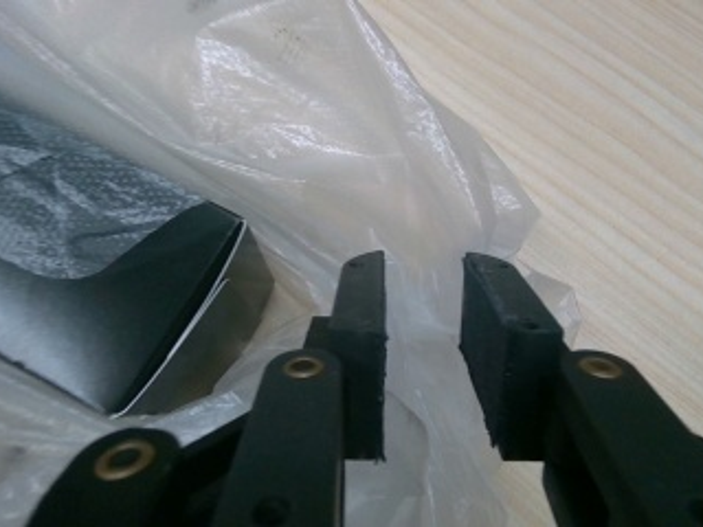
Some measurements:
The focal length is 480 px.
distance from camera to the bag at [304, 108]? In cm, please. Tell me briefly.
19.3 centimeters.
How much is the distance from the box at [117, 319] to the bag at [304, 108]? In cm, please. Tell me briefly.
They're about 11.9 centimeters apart.
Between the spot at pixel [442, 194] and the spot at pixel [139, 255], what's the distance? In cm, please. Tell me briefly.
Best guess: 10.9 centimeters.
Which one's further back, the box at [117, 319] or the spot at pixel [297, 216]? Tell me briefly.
The spot at pixel [297, 216].
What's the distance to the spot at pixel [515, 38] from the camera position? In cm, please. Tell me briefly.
It's roughly 19.6 centimeters from the lens.
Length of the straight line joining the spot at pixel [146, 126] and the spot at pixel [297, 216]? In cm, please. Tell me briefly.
About 7.0 centimeters.
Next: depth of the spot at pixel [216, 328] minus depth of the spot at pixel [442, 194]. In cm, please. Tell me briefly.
Around -4.9 centimeters, I think.
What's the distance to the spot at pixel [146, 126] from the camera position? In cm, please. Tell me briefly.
Maybe 19.1 centimeters.
